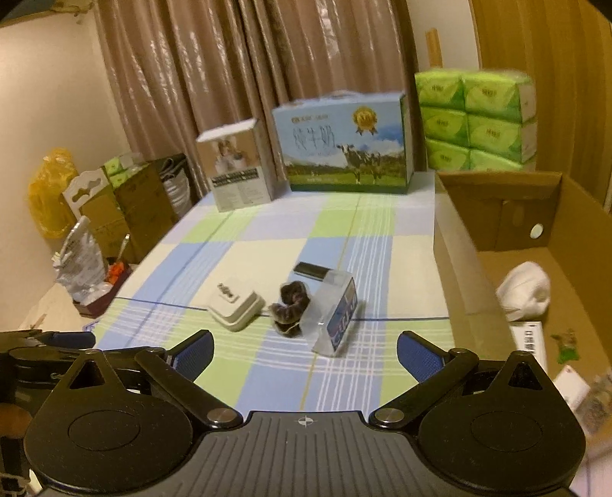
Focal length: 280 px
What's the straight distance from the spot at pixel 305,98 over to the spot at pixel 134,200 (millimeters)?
Just about 955mm.
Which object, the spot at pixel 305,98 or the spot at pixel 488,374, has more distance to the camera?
The spot at pixel 305,98 is further.
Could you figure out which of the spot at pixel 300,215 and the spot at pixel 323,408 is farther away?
I think the spot at pixel 300,215.
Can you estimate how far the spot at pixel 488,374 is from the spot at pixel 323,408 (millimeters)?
Roughly 211mm.
